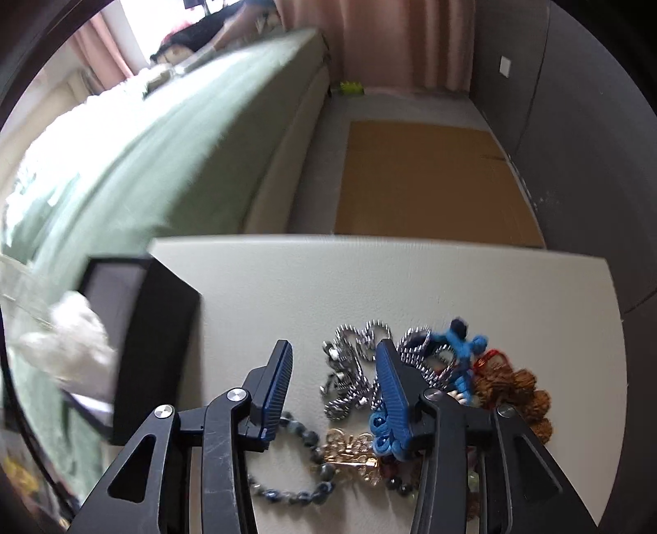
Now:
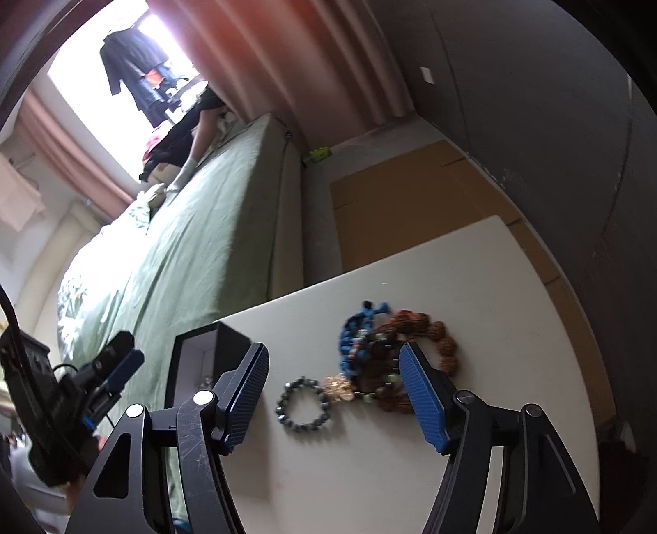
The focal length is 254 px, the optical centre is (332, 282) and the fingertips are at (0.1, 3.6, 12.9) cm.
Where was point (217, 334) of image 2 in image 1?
[144, 274]
